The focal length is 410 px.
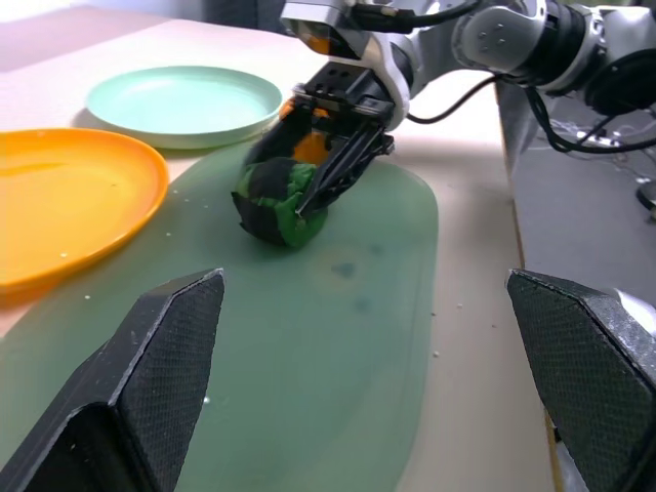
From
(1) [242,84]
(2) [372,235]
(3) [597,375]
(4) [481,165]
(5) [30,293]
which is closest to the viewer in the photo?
(3) [597,375]

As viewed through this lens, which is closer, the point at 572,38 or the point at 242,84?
the point at 572,38

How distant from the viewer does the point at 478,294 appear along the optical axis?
253 millimetres

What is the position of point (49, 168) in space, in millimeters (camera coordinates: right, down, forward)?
(-227, -65, 323)

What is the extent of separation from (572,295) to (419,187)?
0.913 feet

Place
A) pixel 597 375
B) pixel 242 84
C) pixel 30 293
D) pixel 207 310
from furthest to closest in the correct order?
pixel 242 84
pixel 30 293
pixel 207 310
pixel 597 375

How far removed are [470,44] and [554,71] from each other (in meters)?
0.076

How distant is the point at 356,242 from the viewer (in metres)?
0.279

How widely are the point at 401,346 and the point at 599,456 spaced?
14.8cm

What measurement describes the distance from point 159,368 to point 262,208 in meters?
0.176

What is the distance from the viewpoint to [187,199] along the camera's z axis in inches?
12.06

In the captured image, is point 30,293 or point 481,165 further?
point 481,165

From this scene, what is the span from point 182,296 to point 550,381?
0.077m

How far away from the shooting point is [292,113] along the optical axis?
290 mm

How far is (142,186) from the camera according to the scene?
30.5cm

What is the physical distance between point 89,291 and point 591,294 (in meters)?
0.243

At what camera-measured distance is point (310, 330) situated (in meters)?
0.218

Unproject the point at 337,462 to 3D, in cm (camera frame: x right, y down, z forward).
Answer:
(0.4, 9.0, 16.6)

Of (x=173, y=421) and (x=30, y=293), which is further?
(x=30, y=293)

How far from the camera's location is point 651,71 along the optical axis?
30.1 cm

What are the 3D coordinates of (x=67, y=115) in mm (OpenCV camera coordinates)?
(-270, -138, 410)

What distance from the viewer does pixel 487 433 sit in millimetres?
182

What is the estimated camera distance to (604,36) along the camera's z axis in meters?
0.306
